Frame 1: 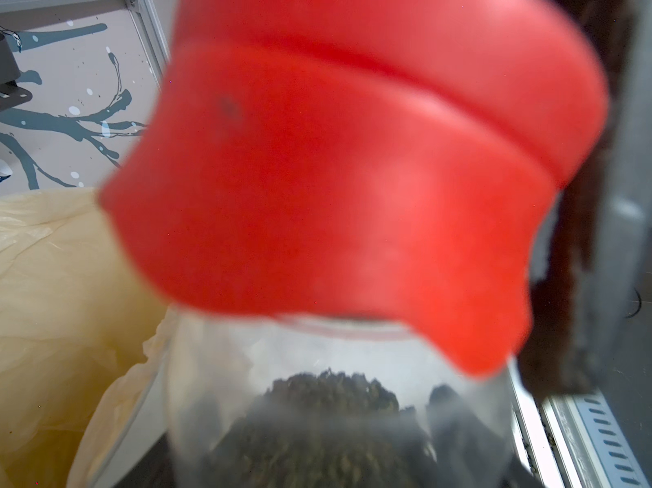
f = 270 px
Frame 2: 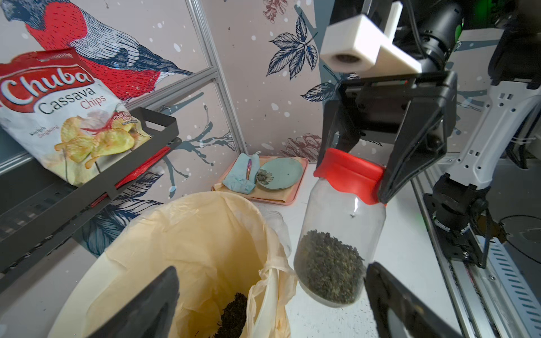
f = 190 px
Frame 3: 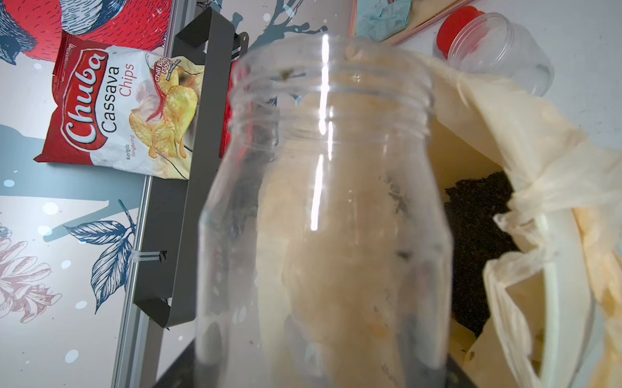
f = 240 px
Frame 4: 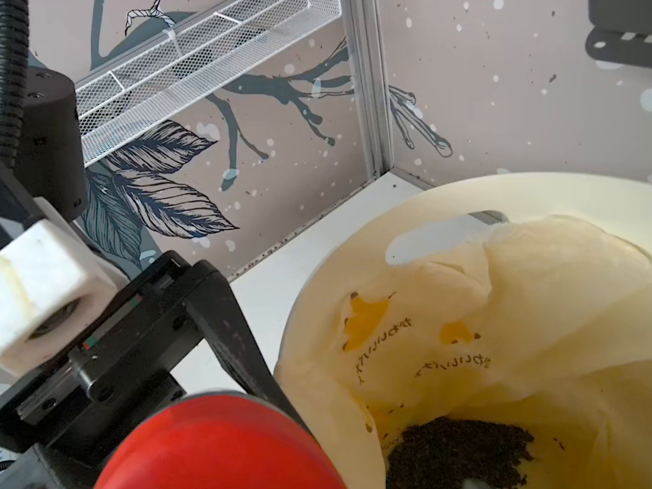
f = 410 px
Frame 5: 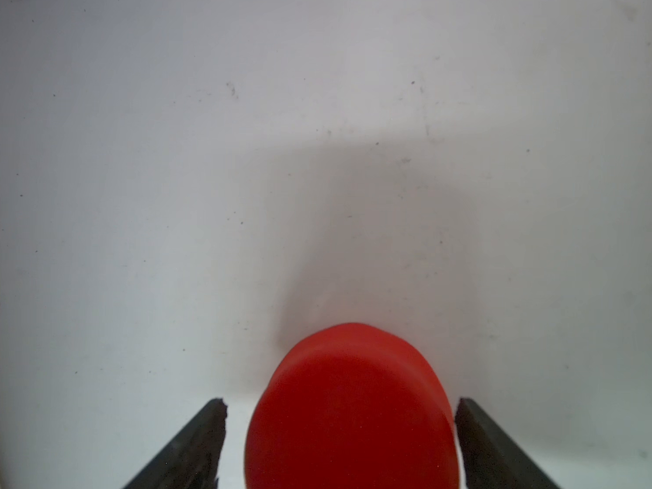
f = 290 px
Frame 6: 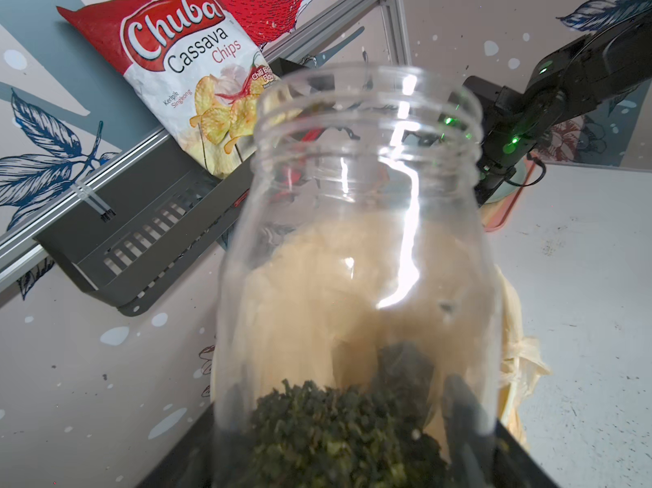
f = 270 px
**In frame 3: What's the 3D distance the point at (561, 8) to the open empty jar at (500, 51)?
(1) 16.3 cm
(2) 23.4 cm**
(1)

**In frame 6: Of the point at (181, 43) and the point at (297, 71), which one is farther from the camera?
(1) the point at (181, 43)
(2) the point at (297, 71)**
(2)

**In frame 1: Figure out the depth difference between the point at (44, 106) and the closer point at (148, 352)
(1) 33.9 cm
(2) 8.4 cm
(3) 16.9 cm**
(1)

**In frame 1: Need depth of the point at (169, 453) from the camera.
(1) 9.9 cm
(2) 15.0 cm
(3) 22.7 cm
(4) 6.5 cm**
(4)

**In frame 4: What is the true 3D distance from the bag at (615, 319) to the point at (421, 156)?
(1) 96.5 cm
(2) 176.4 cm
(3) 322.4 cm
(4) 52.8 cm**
(4)

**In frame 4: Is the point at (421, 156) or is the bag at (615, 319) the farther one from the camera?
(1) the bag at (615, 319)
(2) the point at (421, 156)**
(2)

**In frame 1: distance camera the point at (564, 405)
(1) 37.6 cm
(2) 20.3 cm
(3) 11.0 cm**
(1)

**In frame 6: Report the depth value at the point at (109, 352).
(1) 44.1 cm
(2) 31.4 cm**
(1)

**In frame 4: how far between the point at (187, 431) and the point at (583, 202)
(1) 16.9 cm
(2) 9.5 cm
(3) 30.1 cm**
(3)

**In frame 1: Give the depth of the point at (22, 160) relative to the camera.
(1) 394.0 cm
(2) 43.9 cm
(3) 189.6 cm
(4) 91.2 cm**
(2)

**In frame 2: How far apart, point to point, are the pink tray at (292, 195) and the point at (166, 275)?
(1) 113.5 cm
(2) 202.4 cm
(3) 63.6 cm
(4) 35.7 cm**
(3)

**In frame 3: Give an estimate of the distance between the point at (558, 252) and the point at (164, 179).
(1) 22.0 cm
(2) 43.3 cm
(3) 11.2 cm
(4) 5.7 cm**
(2)

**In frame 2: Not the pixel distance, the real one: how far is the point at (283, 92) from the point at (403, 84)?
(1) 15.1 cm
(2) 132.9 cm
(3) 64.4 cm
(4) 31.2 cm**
(3)

